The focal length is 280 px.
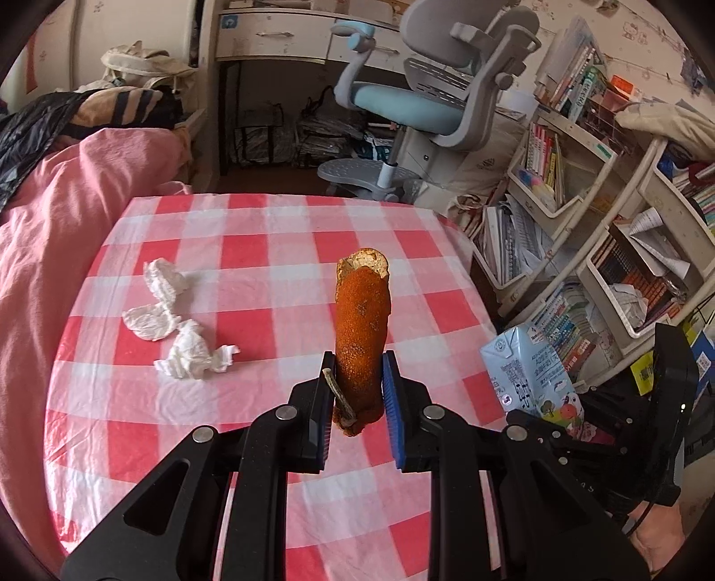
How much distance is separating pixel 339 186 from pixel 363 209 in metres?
0.708

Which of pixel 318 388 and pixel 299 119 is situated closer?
pixel 318 388

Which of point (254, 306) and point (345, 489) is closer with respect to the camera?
point (345, 489)

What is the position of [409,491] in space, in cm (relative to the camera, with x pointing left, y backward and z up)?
(-4.3, -17.2, -15.8)

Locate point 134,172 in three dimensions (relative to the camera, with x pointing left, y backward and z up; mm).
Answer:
(367, -315, 196)

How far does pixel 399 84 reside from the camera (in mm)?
1023

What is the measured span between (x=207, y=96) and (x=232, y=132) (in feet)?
1.204

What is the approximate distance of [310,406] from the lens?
3.24 inches

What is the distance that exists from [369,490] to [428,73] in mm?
749

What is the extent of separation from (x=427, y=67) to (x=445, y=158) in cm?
43.0

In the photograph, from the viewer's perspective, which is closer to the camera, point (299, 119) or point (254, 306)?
point (254, 306)

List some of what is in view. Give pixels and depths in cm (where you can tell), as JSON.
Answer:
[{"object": "red-and-white checked table", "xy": [277, 250], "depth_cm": 30.2}, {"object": "pink cover", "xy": [54, 215]}]

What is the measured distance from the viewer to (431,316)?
0.290 meters

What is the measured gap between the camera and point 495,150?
2.318ft

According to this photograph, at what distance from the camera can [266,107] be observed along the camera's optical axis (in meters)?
1.157

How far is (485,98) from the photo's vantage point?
45.8 centimetres

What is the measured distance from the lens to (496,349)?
7.49 inches

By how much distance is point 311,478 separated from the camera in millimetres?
168
